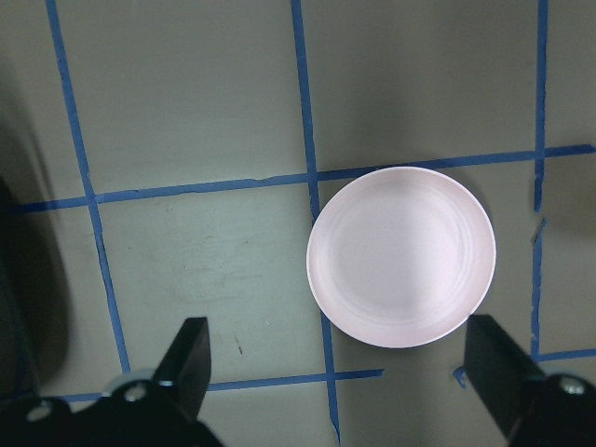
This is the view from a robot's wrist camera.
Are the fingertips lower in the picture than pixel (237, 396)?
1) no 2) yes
1) no
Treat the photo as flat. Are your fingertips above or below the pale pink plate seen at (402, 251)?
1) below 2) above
1) below
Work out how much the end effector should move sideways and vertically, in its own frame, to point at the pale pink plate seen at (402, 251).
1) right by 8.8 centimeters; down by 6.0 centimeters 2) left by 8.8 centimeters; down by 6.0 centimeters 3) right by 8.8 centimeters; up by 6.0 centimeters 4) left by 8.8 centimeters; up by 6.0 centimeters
1) right by 8.8 centimeters; down by 6.0 centimeters
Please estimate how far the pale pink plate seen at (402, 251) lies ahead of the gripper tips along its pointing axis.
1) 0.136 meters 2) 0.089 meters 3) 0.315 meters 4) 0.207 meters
3) 0.315 meters
